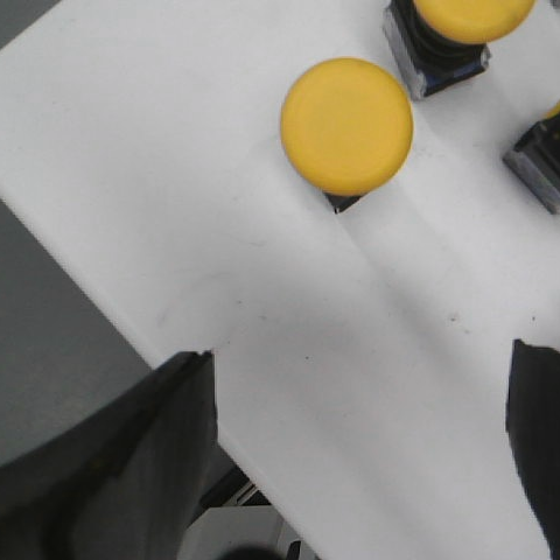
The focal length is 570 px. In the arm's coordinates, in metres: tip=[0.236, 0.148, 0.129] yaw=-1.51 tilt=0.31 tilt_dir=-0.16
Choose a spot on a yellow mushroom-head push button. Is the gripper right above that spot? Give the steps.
Yellow mushroom-head push button: at (434, 53)
Going straight down, the gripper lands at: (332, 317)
Error right in the image ≈ 0.030 m
Error up in the image ≈ 0.099 m
Image right, in the arm's axes = (cos(yaw), sin(yaw)) = (cos(-1.51), sin(-1.51)) = (0.061, -0.998)
Image up, in the arm's axes = (-sin(yaw), cos(yaw)) = (0.998, 0.061)
Move = error right × image right + error up × image up = 0.030 × (0.061, -0.998) + 0.099 × (0.998, 0.061) = (0.101, -0.024) m
Goal = tip + move = (0.236, 0.148) + (0.101, -0.024) = (0.337, 0.124) m
Distance to move = √(0.101² + (-0.024)²) = 0.104 m
Lined up (within 0.02 m)? 0.104 ≥ 0.02, so no
